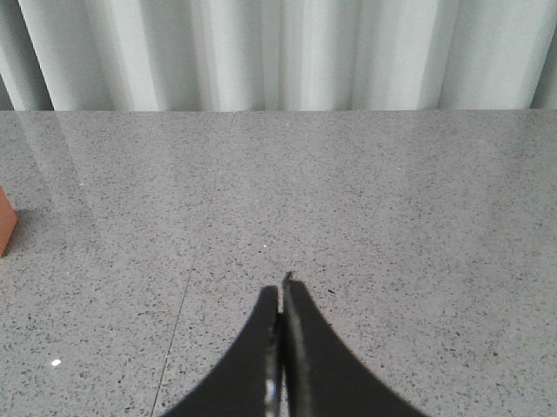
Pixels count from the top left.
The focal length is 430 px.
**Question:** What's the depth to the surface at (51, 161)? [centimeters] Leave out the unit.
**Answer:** 54.4

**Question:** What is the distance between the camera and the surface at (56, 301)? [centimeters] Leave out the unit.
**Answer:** 35.7

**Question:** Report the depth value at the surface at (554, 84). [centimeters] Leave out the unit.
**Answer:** 64.2

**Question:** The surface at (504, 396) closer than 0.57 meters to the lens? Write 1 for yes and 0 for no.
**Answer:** 1

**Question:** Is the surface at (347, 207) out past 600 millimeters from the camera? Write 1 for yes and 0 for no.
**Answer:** 0

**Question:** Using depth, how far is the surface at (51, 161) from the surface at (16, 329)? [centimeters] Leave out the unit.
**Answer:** 27.0

